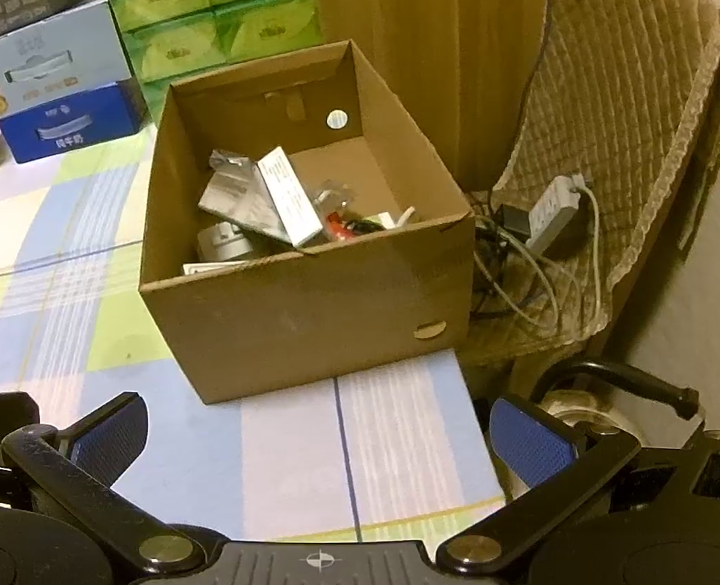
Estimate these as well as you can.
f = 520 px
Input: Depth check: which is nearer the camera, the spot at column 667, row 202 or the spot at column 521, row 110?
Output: When the spot at column 667, row 202 and the spot at column 521, row 110 are compared by distance to the camera, the closer is the spot at column 667, row 202.
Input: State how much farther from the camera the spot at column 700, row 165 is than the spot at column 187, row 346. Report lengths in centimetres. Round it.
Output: The depth of the spot at column 700, row 165 exceeds that of the spot at column 187, row 346 by 26 cm.
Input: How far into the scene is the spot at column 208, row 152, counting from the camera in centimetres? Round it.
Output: Relative to the camera, the spot at column 208, row 152 sits at a depth of 57 cm.
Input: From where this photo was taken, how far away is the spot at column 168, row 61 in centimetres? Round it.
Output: Measured from the camera, the spot at column 168, row 61 is 61 cm away.
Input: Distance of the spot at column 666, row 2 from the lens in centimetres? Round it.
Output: From the lens, the spot at column 666, row 2 is about 50 cm away.
